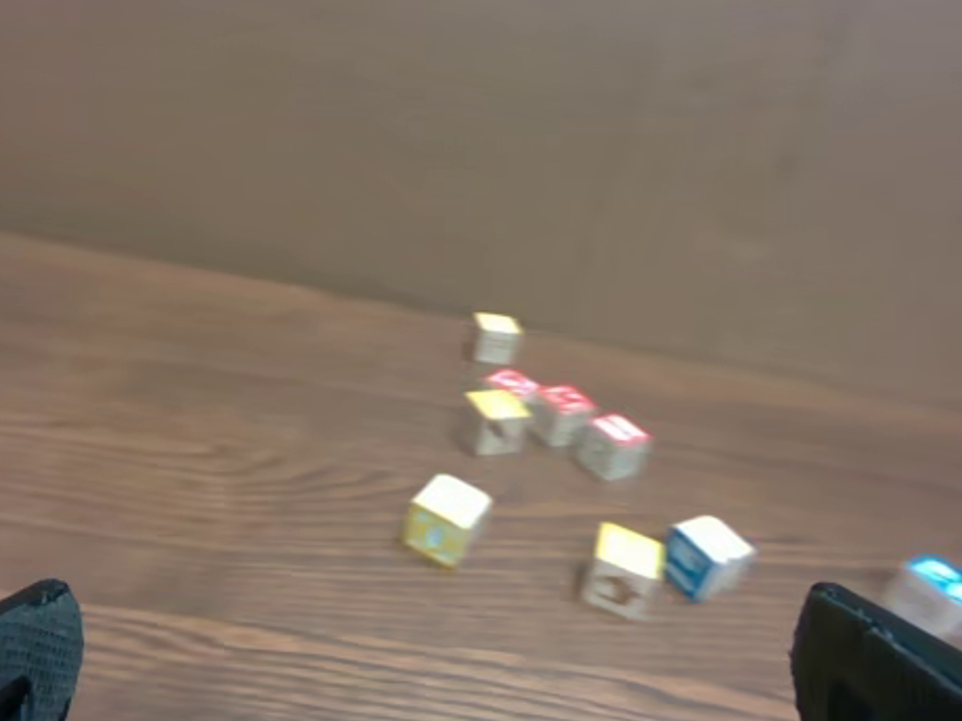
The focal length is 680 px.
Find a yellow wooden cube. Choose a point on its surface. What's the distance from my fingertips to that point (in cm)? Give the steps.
Where the fingertips would meet: pixel (420, 619), depth ≈ 9.5 cm
Yellow wooden cube: pixel (451, 506), depth ≈ 34.1 cm
Ahead = object depth − fingertip depth = 34.1 − 9.5 = 24.6 cm
Right of the fingertips ≈ 1.3 cm
Down from the fingertips ≈ 3.0 cm
Distance = √(ahead² + right² + down²) = √(24.6² + 1.3² + 3.0²) = 24.8 cm
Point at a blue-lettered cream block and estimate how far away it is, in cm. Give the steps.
Pixel: (711, 554)
Edges: (671, 529), (735, 584)
Apparent size = √((735 − 671)² + (584 − 529)²) = 84 px
Actual size ≈ 4.5 cm
Distance from the camera = focal length × actual size / apparent size = 680 × 4.5 / 84 = 36.4 cm
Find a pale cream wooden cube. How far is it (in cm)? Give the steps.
Pixel: (623, 577)
Edges: (612, 611), (637, 533)
Apparent size = √((637 − 612)² + (611 − 533)²) = 82 px
Actual size ≈ 4.1 cm
Distance from the camera = focal length × actual size / apparent size = 680 × 4.1 / 82 = 34.0 cm
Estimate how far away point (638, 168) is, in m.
0.563
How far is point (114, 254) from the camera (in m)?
0.592
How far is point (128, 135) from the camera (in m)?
0.557
